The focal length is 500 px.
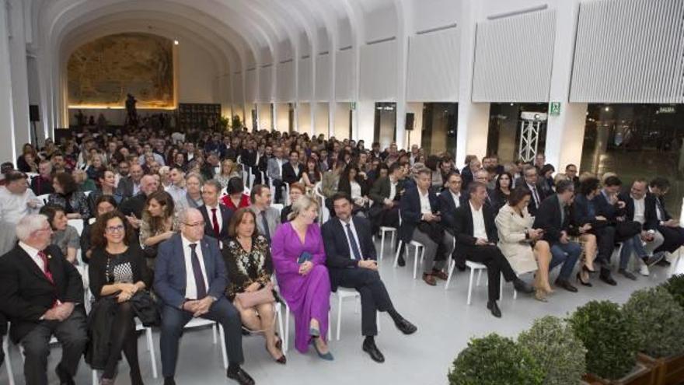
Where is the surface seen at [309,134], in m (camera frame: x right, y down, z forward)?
(-1.47, -2.63, 22.66)

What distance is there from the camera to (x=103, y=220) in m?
3.81

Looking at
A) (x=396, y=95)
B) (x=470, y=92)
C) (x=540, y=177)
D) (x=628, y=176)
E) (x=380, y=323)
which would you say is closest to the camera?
(x=380, y=323)

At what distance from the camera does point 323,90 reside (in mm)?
20516

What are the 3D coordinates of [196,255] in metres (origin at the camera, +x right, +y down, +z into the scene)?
(-1.16, 0.50, 3.96)

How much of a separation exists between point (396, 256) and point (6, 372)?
450 cm

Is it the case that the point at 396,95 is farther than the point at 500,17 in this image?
Yes

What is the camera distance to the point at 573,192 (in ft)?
20.0

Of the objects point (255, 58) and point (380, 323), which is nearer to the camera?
point (380, 323)

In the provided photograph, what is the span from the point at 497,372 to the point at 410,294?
3137 millimetres

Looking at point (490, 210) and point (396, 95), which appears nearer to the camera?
point (490, 210)

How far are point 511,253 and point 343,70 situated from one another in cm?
1422

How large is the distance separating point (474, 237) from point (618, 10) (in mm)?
5702

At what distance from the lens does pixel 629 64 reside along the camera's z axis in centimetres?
837

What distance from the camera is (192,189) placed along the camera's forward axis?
18.7 feet

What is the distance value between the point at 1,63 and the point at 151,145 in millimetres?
3773

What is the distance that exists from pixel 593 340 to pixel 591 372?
0.23 meters

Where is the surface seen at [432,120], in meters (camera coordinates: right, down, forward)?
(2.62, -2.09, 14.34)

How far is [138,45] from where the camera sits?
3506 centimetres

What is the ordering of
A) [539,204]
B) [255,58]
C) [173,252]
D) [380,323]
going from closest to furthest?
[173,252]
[380,323]
[539,204]
[255,58]

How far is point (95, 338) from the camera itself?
11.5 ft

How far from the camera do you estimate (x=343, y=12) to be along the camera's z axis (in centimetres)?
1811

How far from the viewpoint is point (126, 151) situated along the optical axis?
970 centimetres
